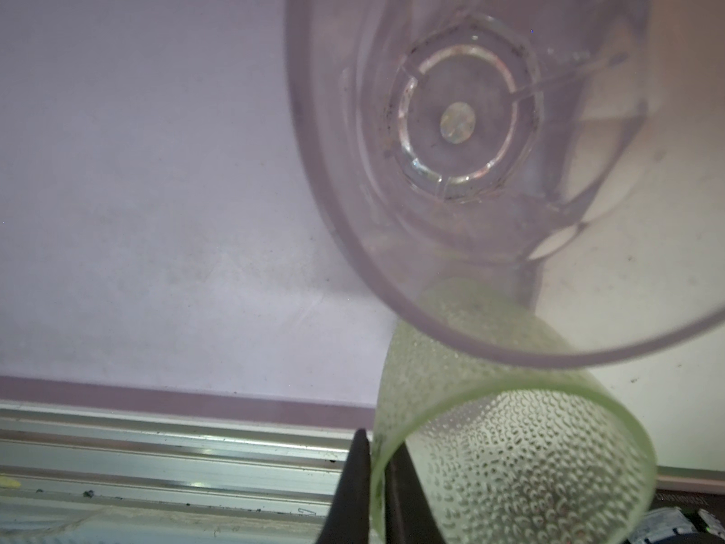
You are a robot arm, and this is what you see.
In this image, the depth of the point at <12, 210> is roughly 14.1 centimeters.
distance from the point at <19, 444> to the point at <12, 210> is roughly 15.1 centimeters
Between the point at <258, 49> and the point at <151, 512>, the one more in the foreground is the point at <258, 49>.
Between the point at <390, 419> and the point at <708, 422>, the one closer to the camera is the point at <390, 419>.
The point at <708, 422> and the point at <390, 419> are 21.7 centimeters apart.
